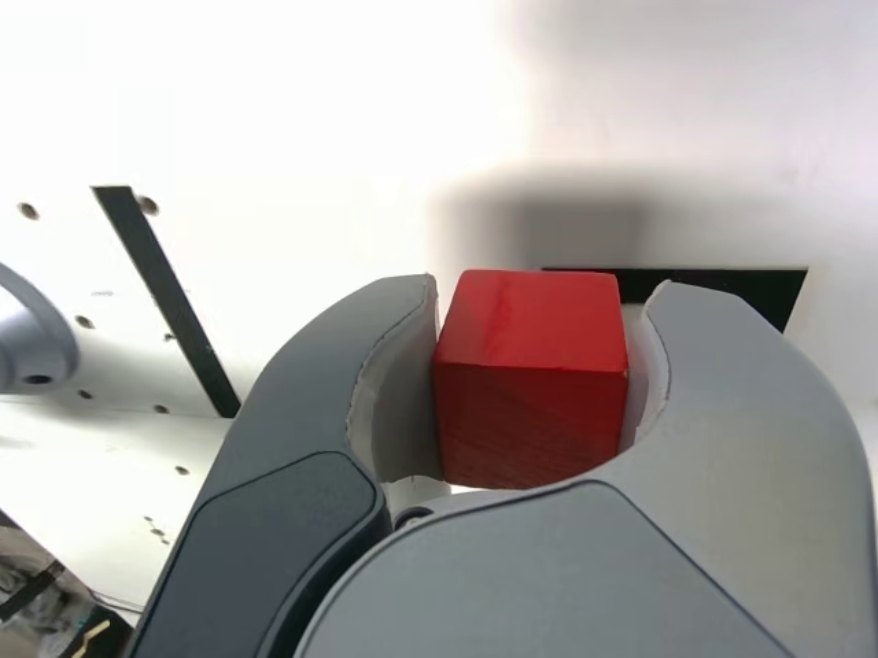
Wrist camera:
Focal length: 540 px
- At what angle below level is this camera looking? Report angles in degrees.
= 48
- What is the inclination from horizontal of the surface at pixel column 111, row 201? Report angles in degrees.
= 0
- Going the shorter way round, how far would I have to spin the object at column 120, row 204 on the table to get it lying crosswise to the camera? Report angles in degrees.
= 83
